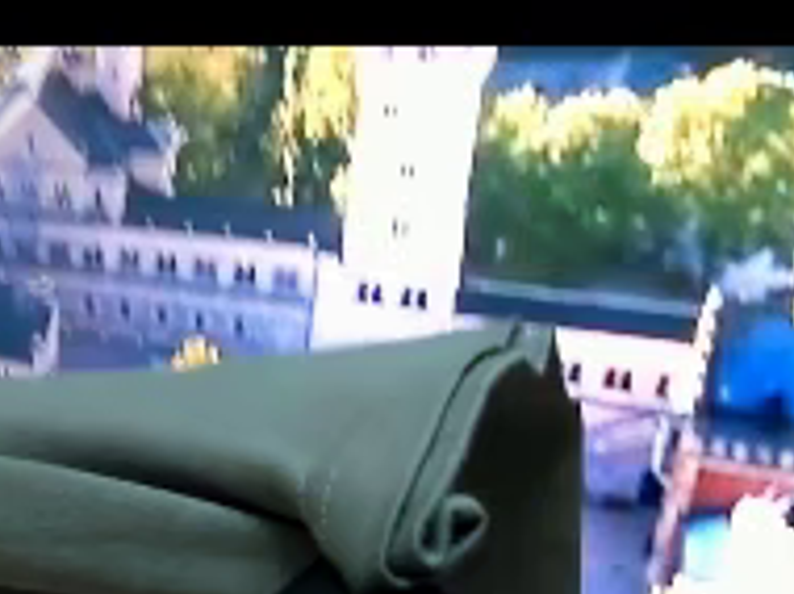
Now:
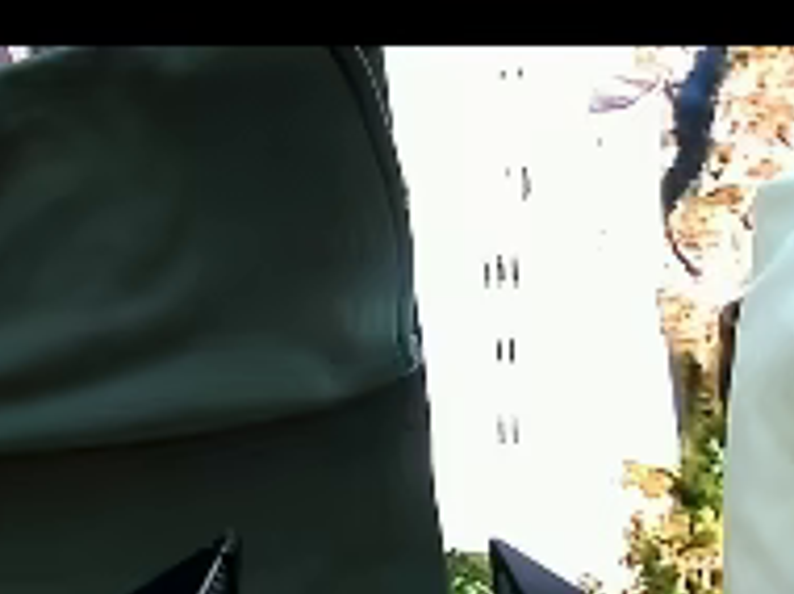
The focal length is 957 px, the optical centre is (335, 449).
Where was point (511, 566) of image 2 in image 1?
on the gripper
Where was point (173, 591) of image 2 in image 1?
on the gripper
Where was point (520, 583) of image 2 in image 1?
on the gripper
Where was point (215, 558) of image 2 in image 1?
on the gripper
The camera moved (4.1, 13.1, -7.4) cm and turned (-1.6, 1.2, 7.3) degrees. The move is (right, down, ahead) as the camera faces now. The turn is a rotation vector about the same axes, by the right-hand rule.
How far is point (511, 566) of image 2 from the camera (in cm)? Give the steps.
Match in image 1: it moves with the camera, so can't triangulate
Depth by eye ≈ 15.2 cm
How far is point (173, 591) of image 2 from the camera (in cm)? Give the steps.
Match in image 1: it moves with the camera, so can't triangulate
Depth by eye ≈ 14.0 cm
